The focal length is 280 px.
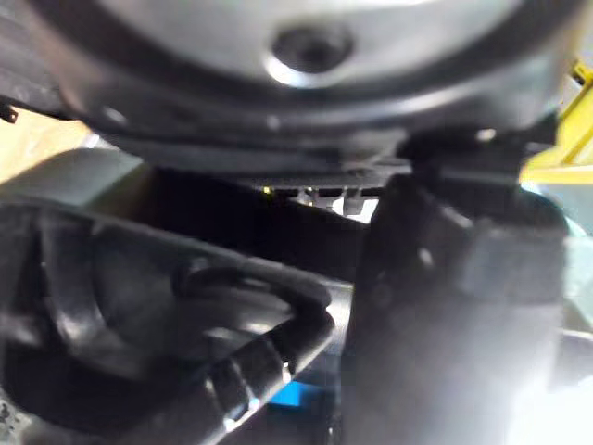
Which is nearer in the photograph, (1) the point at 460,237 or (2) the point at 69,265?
(1) the point at 460,237

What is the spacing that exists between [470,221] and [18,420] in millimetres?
209

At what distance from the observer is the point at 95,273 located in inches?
4.86

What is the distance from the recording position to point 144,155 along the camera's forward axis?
60 mm

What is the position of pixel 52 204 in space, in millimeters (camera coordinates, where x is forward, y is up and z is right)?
(84, 10, -79)

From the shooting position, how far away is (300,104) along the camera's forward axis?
47 mm

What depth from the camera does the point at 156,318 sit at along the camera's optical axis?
5.53 inches

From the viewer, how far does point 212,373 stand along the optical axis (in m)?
0.090

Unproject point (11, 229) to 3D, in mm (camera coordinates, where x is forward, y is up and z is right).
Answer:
(95, 2, -104)

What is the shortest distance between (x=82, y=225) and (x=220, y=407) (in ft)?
0.294

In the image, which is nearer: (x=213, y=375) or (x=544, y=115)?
(x=544, y=115)

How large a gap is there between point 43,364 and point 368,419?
0.477 feet

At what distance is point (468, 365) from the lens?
0.046 m

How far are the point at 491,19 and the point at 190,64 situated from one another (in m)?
0.045

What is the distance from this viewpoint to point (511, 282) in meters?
0.044

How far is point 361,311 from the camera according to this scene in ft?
0.210

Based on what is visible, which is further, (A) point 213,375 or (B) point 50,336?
(B) point 50,336

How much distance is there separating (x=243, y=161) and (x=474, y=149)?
0.046 m

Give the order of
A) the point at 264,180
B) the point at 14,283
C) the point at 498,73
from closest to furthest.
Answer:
the point at 498,73 → the point at 264,180 → the point at 14,283

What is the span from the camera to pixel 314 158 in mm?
56

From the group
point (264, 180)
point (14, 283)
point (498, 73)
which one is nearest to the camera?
point (498, 73)

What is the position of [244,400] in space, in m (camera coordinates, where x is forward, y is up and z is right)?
(0.087, -0.052, -0.021)
